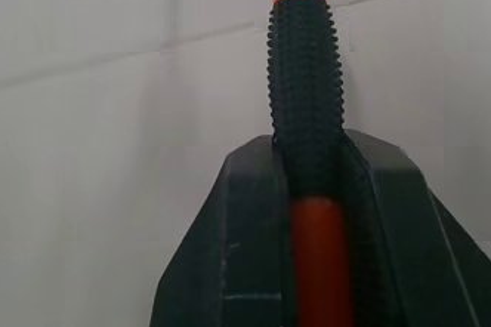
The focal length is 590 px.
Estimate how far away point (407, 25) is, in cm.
16.0
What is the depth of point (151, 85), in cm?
16.1
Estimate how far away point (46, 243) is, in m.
0.14
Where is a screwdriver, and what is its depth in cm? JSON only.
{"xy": [305, 74], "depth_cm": 9.3}
